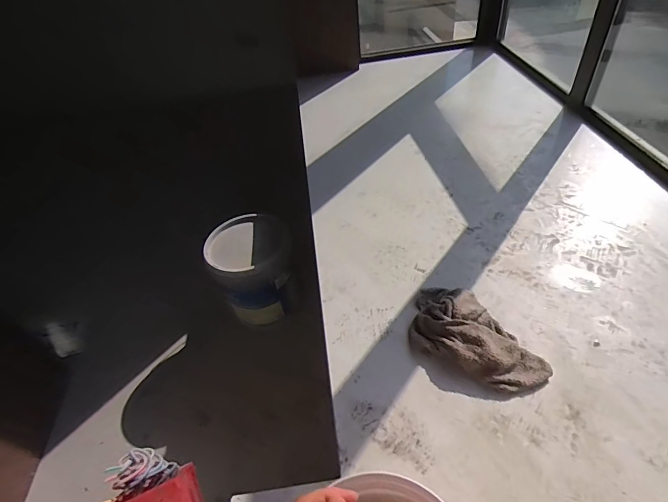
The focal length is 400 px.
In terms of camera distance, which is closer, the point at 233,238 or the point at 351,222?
the point at 351,222

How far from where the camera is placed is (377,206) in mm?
1097

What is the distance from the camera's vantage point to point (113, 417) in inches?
53.95

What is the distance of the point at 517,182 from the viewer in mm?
1122

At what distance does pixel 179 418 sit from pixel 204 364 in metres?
0.195

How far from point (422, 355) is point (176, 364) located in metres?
1.076

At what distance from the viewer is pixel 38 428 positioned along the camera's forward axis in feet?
4.188

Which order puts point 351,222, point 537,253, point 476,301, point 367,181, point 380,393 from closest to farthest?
point 380,393
point 476,301
point 537,253
point 351,222
point 367,181

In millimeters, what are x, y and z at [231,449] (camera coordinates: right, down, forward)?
(-353, 681, 1362)

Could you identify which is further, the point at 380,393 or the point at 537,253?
the point at 537,253

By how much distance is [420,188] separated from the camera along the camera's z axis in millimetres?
1135

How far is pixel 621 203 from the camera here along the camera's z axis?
3.388 ft

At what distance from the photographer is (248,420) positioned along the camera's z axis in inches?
55.30

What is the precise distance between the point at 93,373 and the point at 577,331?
1.540 metres

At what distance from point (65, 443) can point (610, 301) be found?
5.294 ft

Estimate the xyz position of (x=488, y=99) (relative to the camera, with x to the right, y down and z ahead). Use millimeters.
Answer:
(587, -575, 1503)

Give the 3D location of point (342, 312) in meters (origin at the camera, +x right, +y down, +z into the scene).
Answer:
(0.018, 0.134, 0.863)

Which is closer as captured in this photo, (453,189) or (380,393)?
(380,393)

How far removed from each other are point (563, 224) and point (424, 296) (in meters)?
0.436

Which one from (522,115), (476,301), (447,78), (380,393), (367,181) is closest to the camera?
(380,393)

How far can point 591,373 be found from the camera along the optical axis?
0.706m

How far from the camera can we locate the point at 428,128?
137.7 cm

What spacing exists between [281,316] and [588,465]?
1077 millimetres
